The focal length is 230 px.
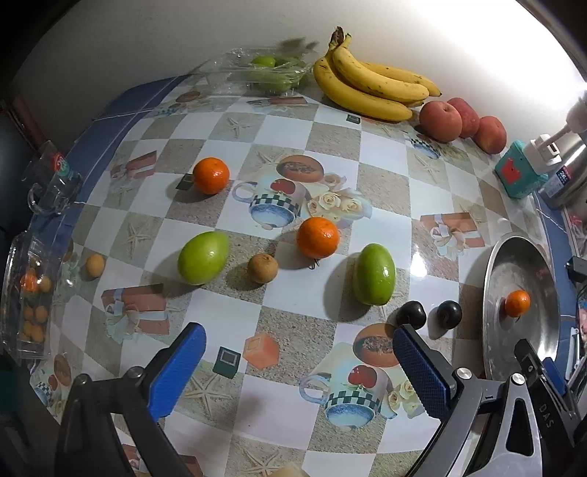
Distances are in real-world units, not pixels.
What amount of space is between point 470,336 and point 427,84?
1.232ft

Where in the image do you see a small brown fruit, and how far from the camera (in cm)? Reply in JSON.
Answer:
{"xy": [261, 268], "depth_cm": 17.6}

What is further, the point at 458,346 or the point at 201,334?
the point at 458,346

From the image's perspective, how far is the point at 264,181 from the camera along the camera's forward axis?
0.231m

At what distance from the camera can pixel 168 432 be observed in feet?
0.454

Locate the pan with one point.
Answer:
(514, 348)

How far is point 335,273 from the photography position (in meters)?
0.199

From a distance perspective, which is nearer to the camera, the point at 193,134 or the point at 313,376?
the point at 313,376

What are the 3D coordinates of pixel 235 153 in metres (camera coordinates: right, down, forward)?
(-0.075, -0.127, 0.245)

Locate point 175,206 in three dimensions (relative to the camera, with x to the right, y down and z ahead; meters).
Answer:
(-0.134, -0.058, 0.220)

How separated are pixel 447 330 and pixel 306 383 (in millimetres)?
147

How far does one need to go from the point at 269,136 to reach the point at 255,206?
0.354 feet

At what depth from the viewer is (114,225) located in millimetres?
211

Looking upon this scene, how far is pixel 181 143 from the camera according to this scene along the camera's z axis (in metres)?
0.251

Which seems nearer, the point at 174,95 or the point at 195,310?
the point at 195,310

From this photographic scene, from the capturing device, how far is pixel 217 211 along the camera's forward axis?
218mm

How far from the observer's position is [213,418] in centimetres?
14.9

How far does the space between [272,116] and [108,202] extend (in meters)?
0.259

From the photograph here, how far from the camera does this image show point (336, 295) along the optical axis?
0.193 metres
